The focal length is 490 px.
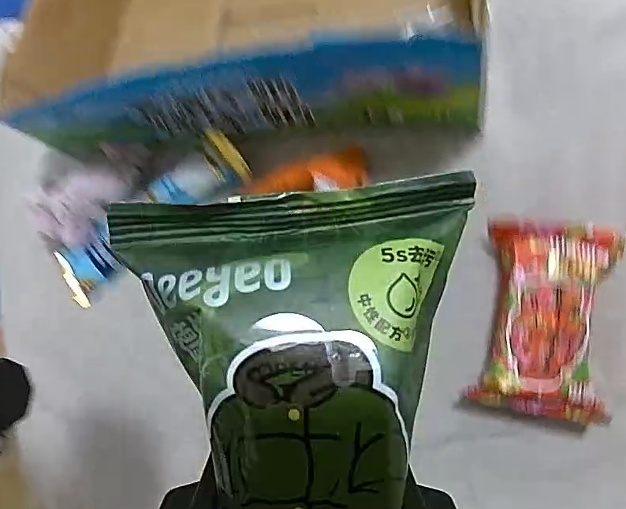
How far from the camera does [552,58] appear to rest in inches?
10.87

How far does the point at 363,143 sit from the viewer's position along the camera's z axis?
0.296 m

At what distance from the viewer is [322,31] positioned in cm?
32.3

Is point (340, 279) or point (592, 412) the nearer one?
point (340, 279)

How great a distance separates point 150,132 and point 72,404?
0.661ft

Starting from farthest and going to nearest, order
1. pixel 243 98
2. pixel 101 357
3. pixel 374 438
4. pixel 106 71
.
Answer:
pixel 106 71 > pixel 101 357 > pixel 243 98 > pixel 374 438

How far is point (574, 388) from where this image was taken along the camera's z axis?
0.218 metres

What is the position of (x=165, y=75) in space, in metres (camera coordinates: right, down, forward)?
(-0.079, -0.100, 0.245)

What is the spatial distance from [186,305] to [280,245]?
0.020 meters

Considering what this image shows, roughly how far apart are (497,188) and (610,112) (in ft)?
0.321

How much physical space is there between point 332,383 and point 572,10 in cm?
33.8

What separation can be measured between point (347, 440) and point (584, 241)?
0.725 ft

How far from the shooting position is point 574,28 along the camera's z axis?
27.6 cm

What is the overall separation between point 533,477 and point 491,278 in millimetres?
111

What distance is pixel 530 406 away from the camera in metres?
0.225

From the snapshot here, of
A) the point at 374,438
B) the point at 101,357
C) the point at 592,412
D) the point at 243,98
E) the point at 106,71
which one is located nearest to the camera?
the point at 374,438

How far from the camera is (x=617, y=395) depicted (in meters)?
0.219

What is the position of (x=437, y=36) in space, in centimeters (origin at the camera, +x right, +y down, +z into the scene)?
(5.6, -10.0, 20.1)

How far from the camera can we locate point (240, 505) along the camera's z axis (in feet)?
0.261

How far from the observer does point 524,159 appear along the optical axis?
26.6 centimetres

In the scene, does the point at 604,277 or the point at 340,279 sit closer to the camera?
the point at 340,279

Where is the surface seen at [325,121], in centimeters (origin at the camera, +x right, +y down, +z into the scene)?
(0.8, -8.3, 29.6)
